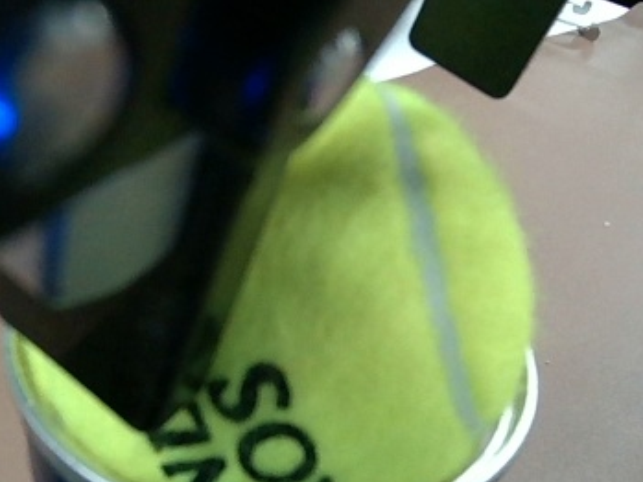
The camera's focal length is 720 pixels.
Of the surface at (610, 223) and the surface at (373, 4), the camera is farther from the surface at (610, 223).
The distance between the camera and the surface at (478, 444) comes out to 90 millimeters.
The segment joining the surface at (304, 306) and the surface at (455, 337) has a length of 19 millimeters.
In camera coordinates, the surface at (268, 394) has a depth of 84 millimeters.
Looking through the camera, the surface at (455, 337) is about 88 millimeters away.
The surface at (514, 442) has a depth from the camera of 93 millimeters.
